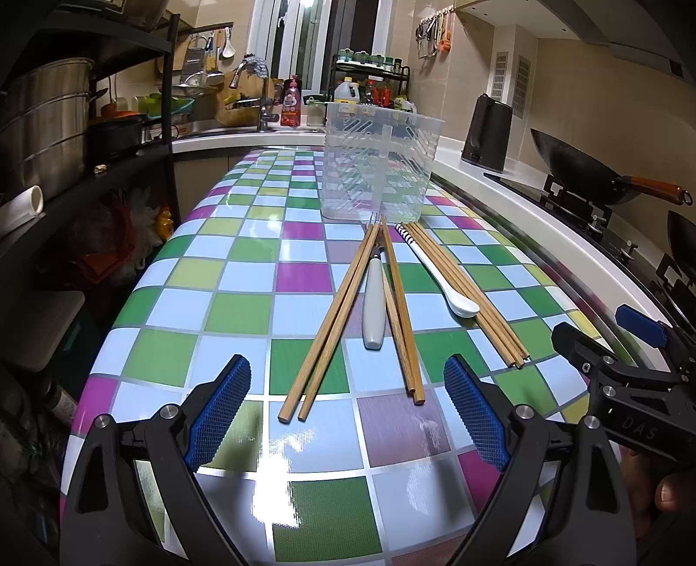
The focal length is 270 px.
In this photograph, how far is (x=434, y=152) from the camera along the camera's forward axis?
31.5 centimetres

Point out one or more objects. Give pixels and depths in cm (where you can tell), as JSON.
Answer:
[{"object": "clear plastic utensil holder", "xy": [376, 170]}, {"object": "white ceramic spoon", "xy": [460, 303], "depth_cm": 21.1}, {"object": "white handle", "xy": [374, 300], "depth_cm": 20.5}]

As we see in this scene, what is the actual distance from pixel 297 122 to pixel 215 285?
4.163 ft

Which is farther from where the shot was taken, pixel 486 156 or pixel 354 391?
pixel 486 156

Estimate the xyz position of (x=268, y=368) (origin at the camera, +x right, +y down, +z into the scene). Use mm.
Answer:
(-50, 54, 156)

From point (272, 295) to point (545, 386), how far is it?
0.768ft

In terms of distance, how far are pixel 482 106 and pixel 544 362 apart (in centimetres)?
79.1

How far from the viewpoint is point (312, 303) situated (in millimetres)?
212

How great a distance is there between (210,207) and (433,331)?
0.33m

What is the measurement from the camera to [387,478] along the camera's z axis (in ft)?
0.35

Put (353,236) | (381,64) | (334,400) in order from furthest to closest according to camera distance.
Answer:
1. (381,64)
2. (353,236)
3. (334,400)

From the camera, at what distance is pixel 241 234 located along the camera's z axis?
0.28 m

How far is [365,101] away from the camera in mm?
1099

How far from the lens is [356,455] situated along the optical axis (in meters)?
0.12

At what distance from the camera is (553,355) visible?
18.2 cm

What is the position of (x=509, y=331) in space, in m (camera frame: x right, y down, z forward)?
(0.139, 0.042, 0.199)

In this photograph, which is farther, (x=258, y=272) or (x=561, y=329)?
(x=258, y=272)

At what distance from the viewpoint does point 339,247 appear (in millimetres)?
290
